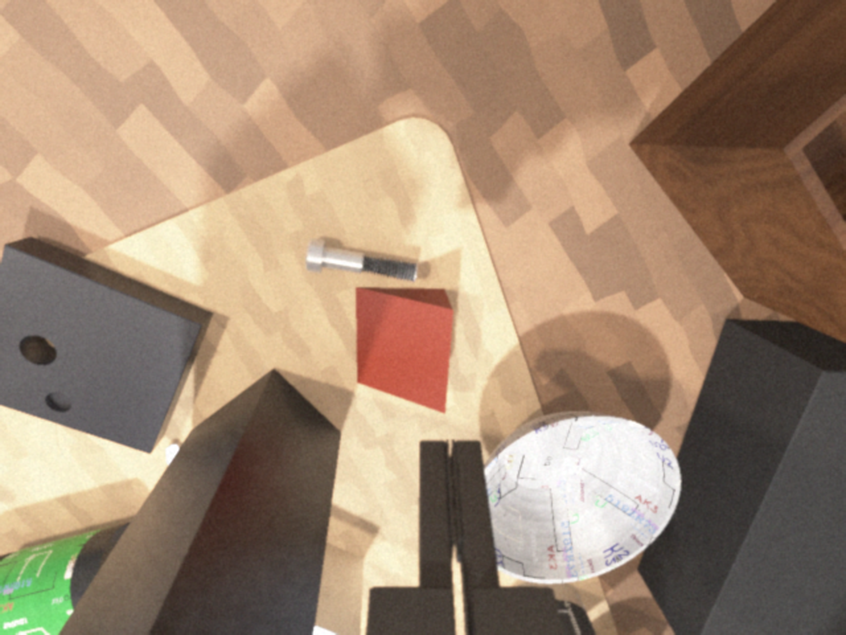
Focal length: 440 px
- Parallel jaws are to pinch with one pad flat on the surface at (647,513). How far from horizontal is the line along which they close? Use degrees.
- 28°
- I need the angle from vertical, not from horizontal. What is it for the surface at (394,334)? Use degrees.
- 56°
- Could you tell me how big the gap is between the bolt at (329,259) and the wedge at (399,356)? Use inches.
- 0.2 inches
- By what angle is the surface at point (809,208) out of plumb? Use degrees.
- 1°
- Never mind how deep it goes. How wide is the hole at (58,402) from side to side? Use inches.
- 0.5 inches
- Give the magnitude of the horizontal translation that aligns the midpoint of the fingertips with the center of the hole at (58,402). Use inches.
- 7.0 inches
